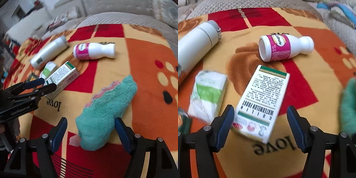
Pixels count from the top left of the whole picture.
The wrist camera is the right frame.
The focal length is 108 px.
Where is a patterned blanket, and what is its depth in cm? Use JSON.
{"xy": [314, 75], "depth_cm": 19.3}
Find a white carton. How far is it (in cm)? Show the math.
Position in the image: (262, 102)
Edge pixels: (241, 96), (279, 110)
Size in the image = √((279 - 241)² + (110 - 96)²) = 40 px
True size ≈ 5.0 cm
Distance from the camera = focal length × true size / size in the image = 108 × 5.0 / 40 = 13.5 cm
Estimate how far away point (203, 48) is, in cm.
18.1
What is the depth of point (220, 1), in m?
0.739
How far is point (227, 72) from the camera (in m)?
0.187
